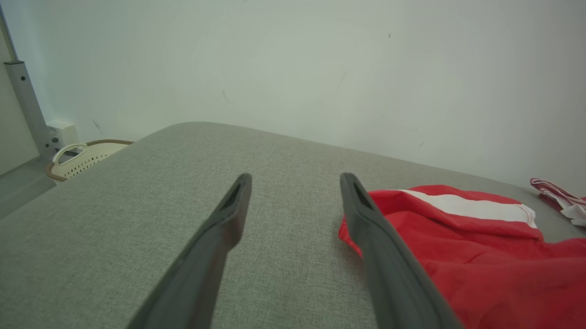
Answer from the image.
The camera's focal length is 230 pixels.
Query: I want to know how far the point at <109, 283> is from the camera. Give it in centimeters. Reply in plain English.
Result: The estimated depth of the point at <109, 283> from the camera is 16.9 centimeters.
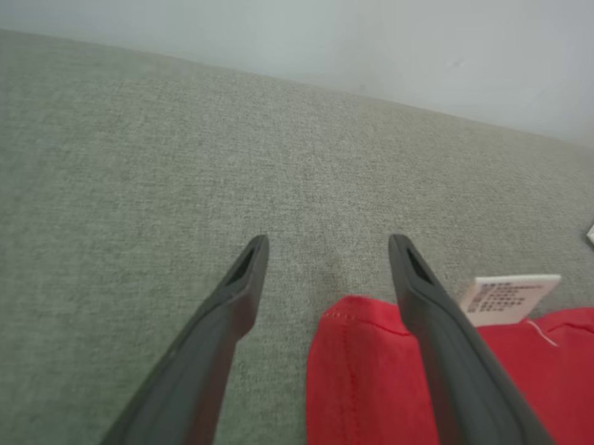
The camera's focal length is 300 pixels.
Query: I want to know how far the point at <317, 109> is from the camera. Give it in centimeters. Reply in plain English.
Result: The estimated depth of the point at <317, 109> from the camera is 21.0 centimeters.
